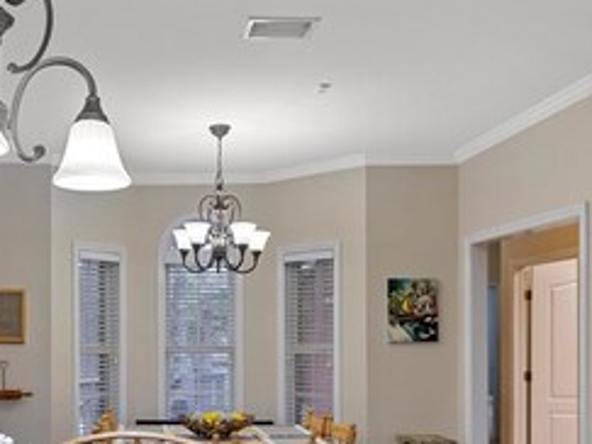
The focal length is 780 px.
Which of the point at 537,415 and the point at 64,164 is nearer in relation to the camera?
the point at 64,164

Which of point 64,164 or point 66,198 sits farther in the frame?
point 66,198

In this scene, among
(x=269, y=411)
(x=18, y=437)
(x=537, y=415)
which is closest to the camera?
(x=18, y=437)

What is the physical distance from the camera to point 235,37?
132 inches

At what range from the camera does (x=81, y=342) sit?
5602 millimetres

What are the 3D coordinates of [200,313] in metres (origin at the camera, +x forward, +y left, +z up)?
(6.13, 0.77, -0.73)

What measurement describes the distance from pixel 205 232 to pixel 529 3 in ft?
7.68

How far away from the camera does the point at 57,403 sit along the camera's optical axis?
525 cm

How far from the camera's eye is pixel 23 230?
17.5ft

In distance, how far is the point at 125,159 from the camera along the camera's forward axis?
5602mm

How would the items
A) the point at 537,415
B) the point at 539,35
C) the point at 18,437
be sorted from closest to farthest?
1. the point at 539,35
2. the point at 18,437
3. the point at 537,415

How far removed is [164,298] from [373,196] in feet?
5.78

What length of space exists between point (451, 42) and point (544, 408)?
475 centimetres

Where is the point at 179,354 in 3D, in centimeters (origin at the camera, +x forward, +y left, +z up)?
(605, 93, -106)

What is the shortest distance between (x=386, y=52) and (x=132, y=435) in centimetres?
222

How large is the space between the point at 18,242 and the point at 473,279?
3156mm

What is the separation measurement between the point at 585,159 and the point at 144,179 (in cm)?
312

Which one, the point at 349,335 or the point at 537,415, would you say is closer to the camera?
the point at 349,335

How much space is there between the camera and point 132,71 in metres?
3.71

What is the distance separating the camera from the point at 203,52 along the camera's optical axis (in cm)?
350

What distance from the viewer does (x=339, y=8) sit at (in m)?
3.14

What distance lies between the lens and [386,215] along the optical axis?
5.68m

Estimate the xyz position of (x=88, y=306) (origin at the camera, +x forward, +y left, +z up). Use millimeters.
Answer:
(5714, 1578, -635)
